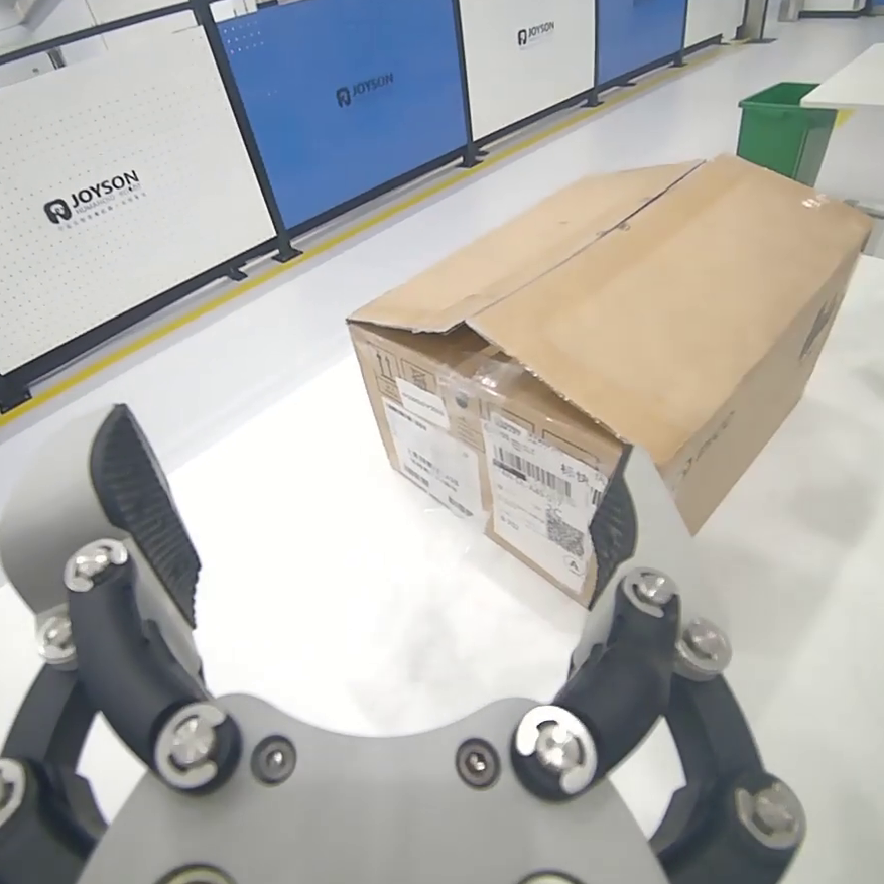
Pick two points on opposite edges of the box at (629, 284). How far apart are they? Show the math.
Real size ≈ 34.7 cm
Edges: (457, 514), (726, 156)
Size in the image = √((726 - 457)² + (514 - 156)²) = 448 px
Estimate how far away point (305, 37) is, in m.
2.210
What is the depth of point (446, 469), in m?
0.359
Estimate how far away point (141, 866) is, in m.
0.052
